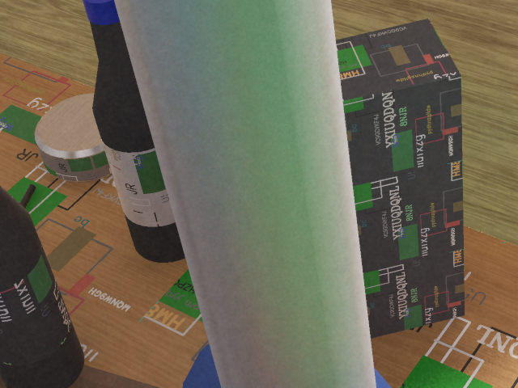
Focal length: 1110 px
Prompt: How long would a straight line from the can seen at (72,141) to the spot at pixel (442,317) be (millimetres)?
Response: 348mm.

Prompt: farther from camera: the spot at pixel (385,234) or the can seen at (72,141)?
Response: The can seen at (72,141).

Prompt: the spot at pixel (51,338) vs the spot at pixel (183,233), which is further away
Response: The spot at pixel (51,338).

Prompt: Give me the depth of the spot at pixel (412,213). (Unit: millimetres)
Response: 706mm.

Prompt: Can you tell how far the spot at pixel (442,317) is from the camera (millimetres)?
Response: 780mm.

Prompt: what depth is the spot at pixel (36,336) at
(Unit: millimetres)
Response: 738mm.

